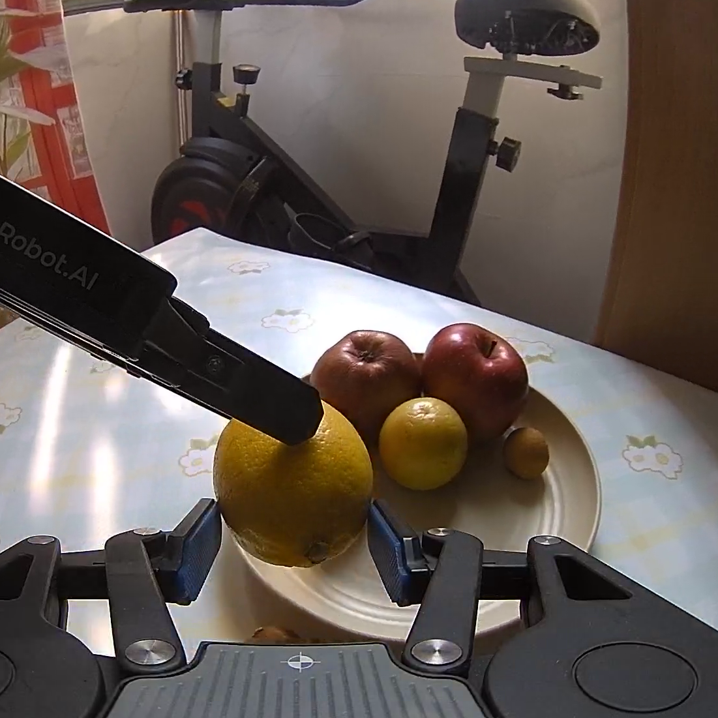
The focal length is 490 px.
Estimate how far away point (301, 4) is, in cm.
81.3
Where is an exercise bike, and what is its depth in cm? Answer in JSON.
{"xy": [231, 182], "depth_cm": 95.2}
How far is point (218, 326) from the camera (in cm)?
42.8
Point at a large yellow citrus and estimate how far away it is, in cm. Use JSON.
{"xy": [293, 505], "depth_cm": 13.2}
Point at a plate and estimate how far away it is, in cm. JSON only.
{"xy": [499, 508], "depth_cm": 23.6}
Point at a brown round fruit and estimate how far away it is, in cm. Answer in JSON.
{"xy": [369, 373], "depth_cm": 25.7}
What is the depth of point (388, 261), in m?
0.86
